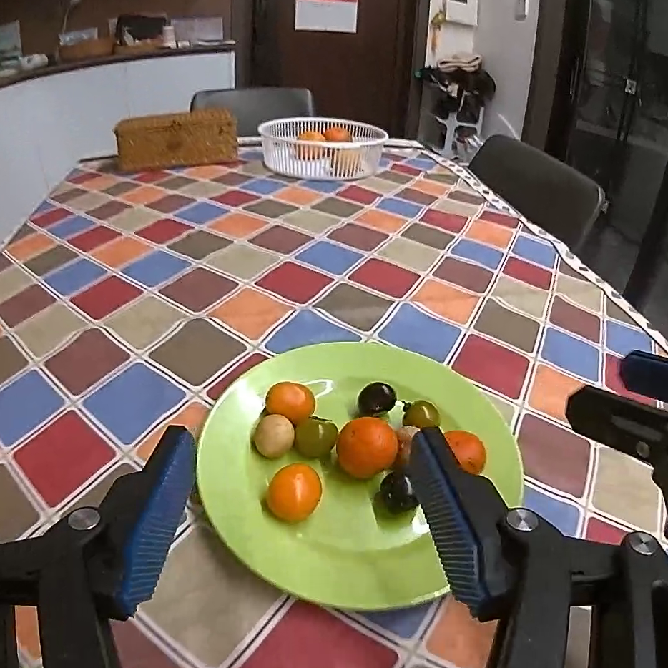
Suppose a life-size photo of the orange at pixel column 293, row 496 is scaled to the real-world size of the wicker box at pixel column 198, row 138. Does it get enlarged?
Yes
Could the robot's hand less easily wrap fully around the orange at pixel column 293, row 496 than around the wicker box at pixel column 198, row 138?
No
